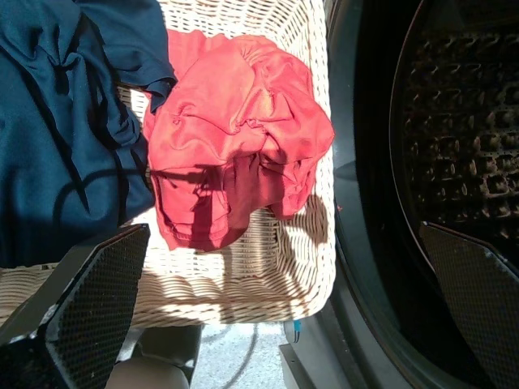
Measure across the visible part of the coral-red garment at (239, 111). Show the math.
Actual span: about 19.0 cm
Edges: (233, 241), (243, 35)
Apparent span = sqrt((243 - 233)^2 + (241 - 35)^2) = 206 px
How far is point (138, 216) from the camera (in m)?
0.294
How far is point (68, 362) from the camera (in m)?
0.064
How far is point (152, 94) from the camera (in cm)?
28.9
